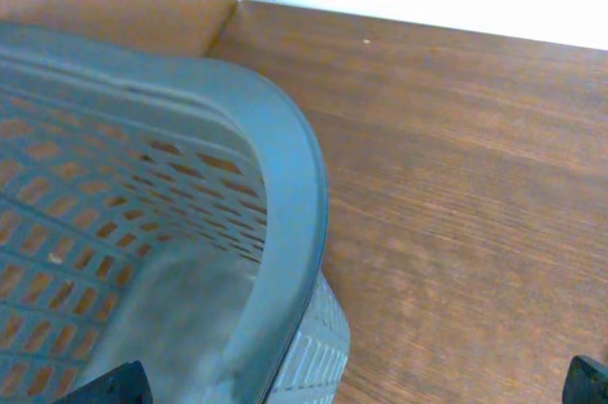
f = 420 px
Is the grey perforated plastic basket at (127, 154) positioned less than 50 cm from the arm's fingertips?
yes
